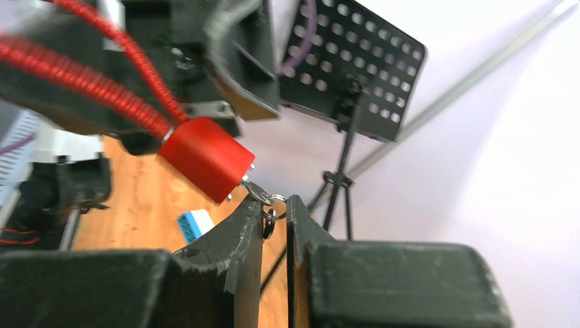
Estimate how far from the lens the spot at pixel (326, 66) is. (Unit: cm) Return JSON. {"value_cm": 64.9}
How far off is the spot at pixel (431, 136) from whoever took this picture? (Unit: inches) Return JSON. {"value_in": 34.9}
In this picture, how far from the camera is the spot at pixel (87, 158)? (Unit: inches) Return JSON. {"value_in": 15.0}
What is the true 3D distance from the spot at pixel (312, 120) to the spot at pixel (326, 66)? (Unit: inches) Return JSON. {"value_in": 8.3}
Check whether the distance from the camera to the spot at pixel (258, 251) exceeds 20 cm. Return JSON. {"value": false}
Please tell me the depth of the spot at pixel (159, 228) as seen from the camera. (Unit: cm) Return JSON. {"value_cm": 57.2}
